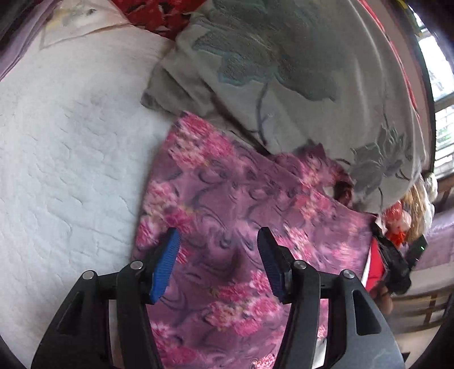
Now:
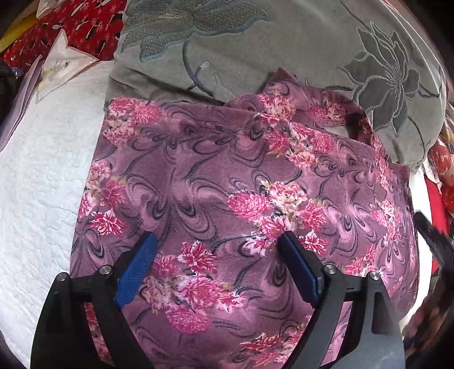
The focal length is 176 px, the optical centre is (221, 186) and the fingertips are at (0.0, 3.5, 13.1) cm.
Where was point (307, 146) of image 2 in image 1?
[314, 204]
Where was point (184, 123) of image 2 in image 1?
[247, 168]
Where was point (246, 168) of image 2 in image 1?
[278, 216]
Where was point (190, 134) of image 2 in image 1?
[249, 180]
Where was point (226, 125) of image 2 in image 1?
[277, 181]
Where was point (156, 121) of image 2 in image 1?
[225, 156]
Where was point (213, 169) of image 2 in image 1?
[260, 214]
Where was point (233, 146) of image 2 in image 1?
[275, 197]
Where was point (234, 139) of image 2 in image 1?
[277, 193]
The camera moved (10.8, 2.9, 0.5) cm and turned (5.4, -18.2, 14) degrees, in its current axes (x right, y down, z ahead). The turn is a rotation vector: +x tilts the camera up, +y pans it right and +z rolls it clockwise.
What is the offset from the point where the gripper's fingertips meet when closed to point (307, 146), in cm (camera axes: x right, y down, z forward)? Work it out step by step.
Same point in image 1: (314, 204)
Lens distortion: too large to triangulate
Depth by eye ≈ 14.8 cm
Right of the camera ≈ 8.0 cm
Down from the camera ≈ -3.8 cm
Offset = (right, down, depth) - fingertips = (8.0, -3.8, 14.8) - (0.0, 3.5, 13.1) = (8.0, -7.3, 1.7) cm
Would the fingertips close on that exact spot? no
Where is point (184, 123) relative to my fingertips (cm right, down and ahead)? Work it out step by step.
Same point in image 1: (247, 168)
Lens distortion: small
Without the rotation = (247, 168) rotated by (-5.4, 18.2, -14) degrees = (304, 170)
Shift in x = 304 - 184 = 120 px
Pixels from centre = 304 - 221 = 83 px
Depth = (focal length × move right - pixels from centre × move ahead) / shift = (176 × 10.8 - 83 × 0.5) / 120 = (1900.8 - 41.5) / 120 = 1859.3 / 120 = 15.5 cm
Right of the camera ≈ -3.6 cm
Down from the camera ≈ -5.9 cm
Offset = (right, down, depth) - fingertips = (-3.6, -5.9, 15.5) - (0.0, 3.5, 13.1) = (-3.6, -9.4, 2.4) cm
Would the fingertips close on that exact spot? no
